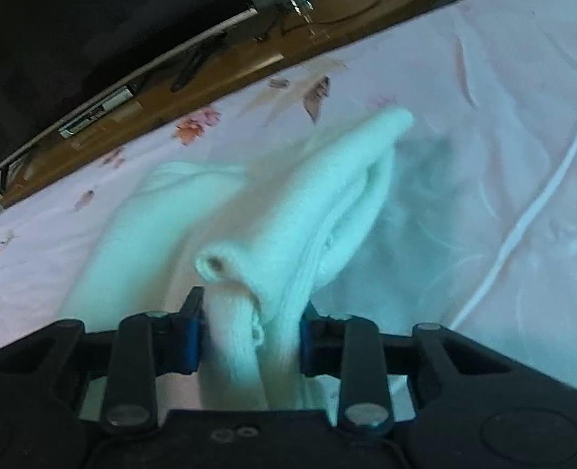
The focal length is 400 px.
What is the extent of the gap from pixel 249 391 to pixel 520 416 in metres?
0.076

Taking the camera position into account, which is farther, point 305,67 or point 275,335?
point 305,67

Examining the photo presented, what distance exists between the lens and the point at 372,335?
0.296ft

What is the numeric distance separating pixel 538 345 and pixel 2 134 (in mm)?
1378

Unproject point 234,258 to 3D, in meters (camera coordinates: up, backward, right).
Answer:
(-0.007, -0.120, -0.016)

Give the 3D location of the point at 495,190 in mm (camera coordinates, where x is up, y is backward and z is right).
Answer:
(22, -202, 115)

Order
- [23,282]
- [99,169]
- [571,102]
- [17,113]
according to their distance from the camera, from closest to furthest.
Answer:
[571,102], [23,282], [99,169], [17,113]

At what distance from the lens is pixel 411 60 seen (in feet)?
1.055

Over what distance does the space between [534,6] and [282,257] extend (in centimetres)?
35.8

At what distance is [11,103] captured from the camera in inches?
36.93

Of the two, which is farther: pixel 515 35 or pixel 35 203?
pixel 35 203

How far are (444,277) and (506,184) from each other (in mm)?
67

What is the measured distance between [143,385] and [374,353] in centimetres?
4.6

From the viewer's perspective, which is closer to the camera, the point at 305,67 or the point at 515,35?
the point at 515,35

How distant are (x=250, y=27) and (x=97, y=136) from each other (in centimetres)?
47.4

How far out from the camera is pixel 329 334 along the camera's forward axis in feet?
0.341

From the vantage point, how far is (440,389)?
67mm

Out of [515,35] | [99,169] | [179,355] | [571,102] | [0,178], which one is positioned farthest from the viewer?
[0,178]

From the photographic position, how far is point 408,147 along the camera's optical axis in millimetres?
255

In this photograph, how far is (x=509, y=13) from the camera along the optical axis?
0.298m

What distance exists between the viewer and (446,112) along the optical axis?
260 millimetres

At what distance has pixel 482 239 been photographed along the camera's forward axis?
0.189m

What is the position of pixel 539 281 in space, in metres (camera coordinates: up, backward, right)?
(-0.023, -0.159, 0.115)
